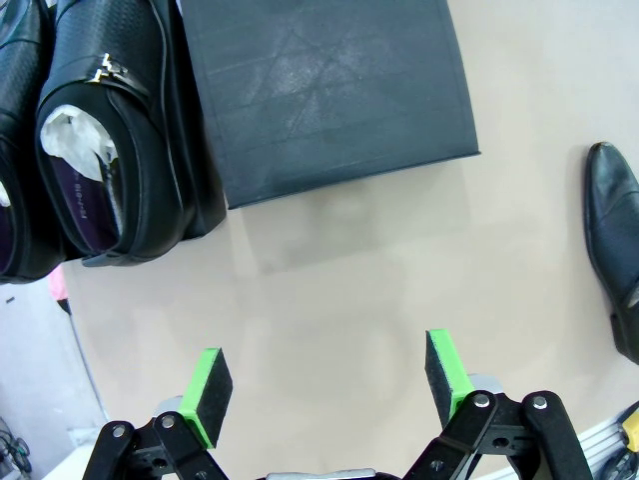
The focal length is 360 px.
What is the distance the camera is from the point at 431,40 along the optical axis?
0.815 feet

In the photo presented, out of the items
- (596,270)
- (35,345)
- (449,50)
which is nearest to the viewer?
(449,50)

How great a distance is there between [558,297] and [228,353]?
1.201ft

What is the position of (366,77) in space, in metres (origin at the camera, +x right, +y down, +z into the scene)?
(0.035, -0.130, 0.259)

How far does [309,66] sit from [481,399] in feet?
0.824

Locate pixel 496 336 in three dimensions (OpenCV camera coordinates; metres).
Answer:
(0.186, 0.096, 0.347)

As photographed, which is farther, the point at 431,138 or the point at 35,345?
the point at 35,345

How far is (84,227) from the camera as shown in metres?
0.216

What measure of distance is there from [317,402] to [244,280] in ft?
0.487

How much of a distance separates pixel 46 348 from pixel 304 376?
5.438 feet

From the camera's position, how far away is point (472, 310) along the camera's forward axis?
0.346 meters

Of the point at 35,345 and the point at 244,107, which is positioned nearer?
the point at 244,107

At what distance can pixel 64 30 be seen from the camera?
18.4 centimetres

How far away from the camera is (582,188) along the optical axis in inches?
13.14

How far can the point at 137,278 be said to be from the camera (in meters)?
0.355

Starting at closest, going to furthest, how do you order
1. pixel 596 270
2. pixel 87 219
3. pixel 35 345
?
pixel 87 219
pixel 596 270
pixel 35 345

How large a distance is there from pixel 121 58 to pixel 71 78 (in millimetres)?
36

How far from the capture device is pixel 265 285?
13.81 inches

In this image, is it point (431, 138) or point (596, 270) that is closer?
point (431, 138)

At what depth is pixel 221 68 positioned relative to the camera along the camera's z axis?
0.252 metres

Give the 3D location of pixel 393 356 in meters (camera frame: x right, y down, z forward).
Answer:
(0.073, 0.112, 0.351)

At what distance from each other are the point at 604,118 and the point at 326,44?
35.1 centimetres

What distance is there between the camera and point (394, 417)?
0.355 metres
